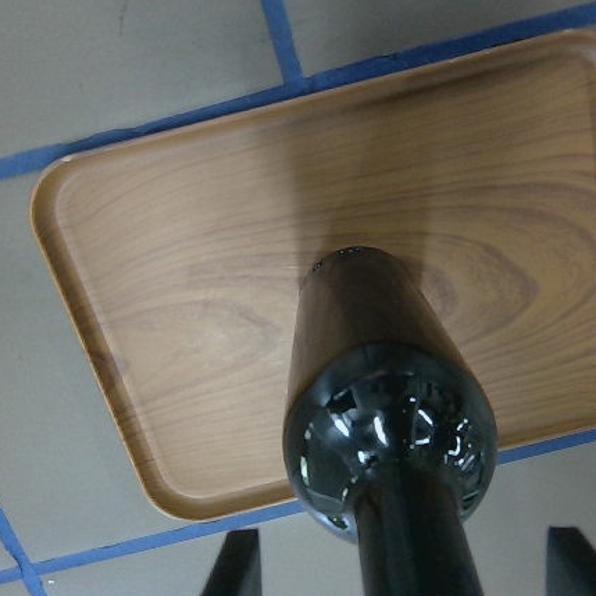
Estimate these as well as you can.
Query: Ignoring left-right and up-down, how far ahead of the fingers along the gripper's axis is the tray at (484, 166), in inches?
Result: 7.6
Query: State the lateral offset of the tray at (484, 166) with respect to the gripper tips. (Unit: inches)
Result: right 2.2
Query: How far do you have to raise or lower the gripper, in its own frame, to point straight at the tray at (484, 166), in inches?
Result: up 4.8
